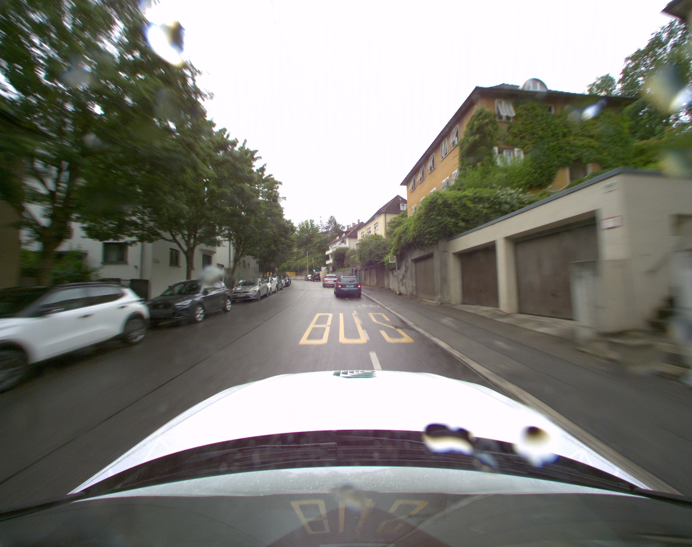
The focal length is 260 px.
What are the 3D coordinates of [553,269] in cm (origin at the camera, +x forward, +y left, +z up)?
(659, -516, 7)

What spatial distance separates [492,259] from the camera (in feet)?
29.7

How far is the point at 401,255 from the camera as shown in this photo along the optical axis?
17.4 m

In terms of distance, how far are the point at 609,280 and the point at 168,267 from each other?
21235 mm

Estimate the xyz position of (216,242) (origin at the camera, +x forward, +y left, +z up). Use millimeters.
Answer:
(16690, 8628, 1864)

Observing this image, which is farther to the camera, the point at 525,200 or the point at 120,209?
the point at 525,200

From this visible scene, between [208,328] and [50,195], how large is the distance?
6.53 m

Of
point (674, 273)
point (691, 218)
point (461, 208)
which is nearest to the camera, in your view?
point (674, 273)

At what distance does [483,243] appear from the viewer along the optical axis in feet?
29.8

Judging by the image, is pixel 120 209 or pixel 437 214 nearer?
pixel 120 209

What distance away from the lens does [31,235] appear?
670 cm

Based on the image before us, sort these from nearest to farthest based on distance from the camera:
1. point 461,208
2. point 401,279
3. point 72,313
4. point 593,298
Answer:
1. point 593,298
2. point 72,313
3. point 461,208
4. point 401,279

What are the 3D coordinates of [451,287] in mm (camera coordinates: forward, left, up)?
(11489, -4452, -680)

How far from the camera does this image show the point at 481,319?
7.62 m

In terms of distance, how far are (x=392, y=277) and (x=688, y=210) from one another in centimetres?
1587

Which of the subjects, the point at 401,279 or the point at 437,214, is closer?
the point at 437,214

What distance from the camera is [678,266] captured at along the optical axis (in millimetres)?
3364

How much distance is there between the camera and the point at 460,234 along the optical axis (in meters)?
10.9

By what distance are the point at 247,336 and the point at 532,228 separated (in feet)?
26.1

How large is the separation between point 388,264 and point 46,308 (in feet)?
57.0

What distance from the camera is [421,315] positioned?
29.5 feet

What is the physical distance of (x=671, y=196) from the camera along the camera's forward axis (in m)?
5.08

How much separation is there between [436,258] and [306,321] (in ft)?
22.1
